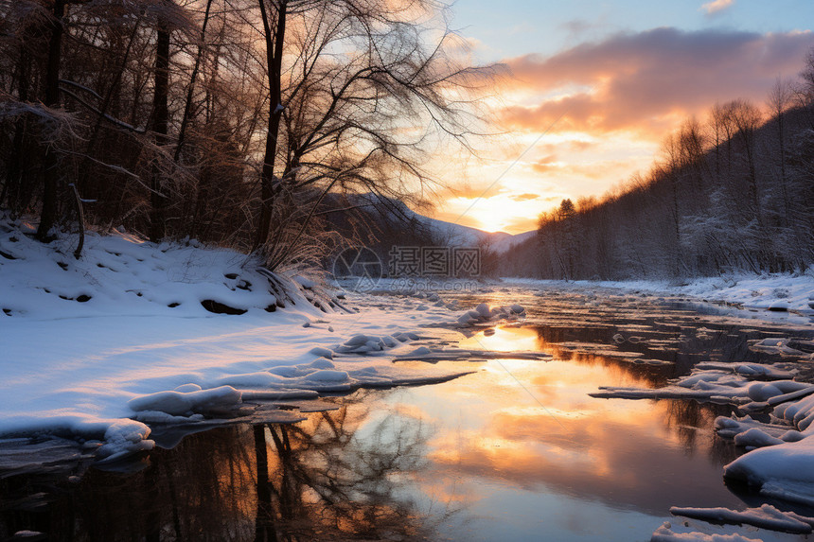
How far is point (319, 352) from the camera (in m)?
5.934
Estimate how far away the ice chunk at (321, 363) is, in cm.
540.2
